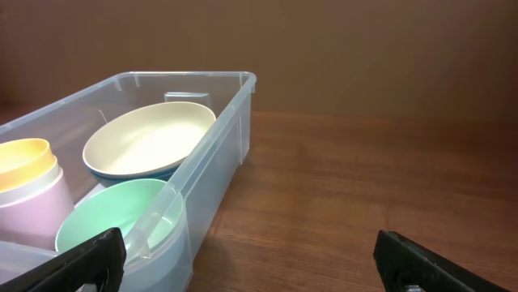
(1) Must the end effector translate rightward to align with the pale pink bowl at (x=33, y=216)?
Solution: No
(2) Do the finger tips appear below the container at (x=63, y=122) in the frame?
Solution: Yes.
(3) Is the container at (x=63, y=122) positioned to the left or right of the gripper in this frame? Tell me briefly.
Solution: Left, judging by the image.
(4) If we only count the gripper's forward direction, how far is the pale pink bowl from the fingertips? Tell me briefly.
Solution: Close to 135 millimeters.
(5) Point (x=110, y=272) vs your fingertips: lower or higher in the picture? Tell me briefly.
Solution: In the picture, point (x=110, y=272) appears lower than the fingertips.
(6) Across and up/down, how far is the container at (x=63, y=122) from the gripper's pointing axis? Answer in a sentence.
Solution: It's 282 millimeters left and 56 millimeters down.
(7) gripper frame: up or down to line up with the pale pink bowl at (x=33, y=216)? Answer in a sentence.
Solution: Shift down.
